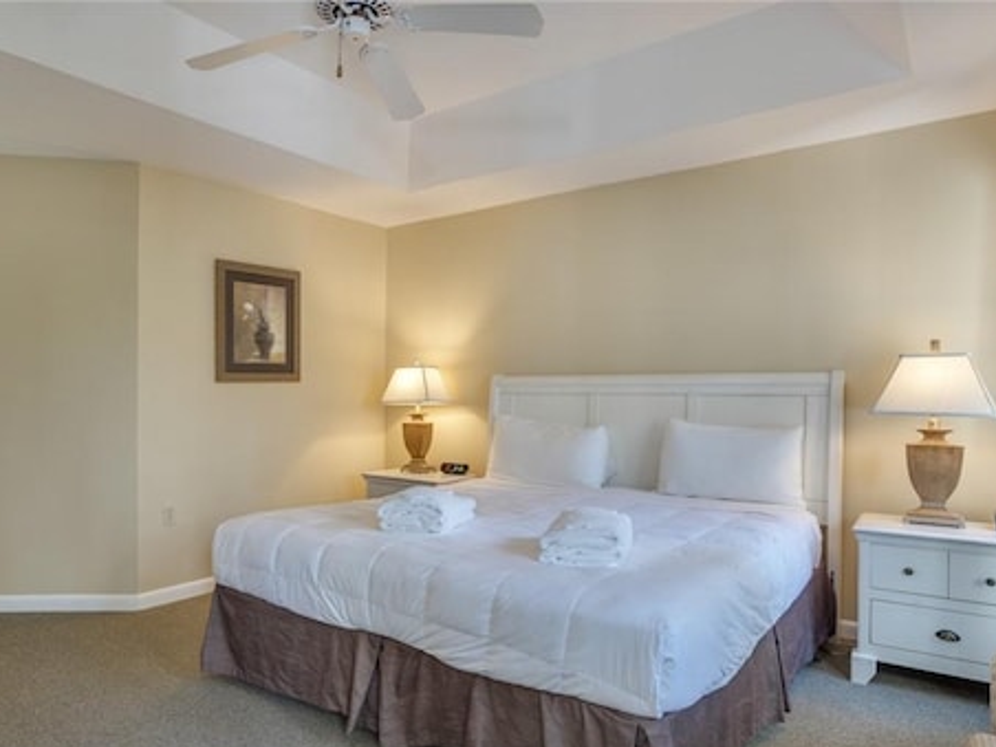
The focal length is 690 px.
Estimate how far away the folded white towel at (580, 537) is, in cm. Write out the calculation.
Endpoints: (541, 536), (632, 540)
Real span: about 29.6 cm
Apparent span = sqrt((632 - 541)^2 + (540 - 536)^2) = 91 px
Depth = focal length * real span / apparent span = 690 * 29.6 / 91 = 224.4 cm
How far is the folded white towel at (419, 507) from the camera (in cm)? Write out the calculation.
Endpoints: (376, 510), (474, 510)
Real span: about 38.2 cm
Apparent span = 474 - 376 = 98 px
Depth = focal length * real span / apparent span = 690 * 38.2 / 98 = 269.0 cm
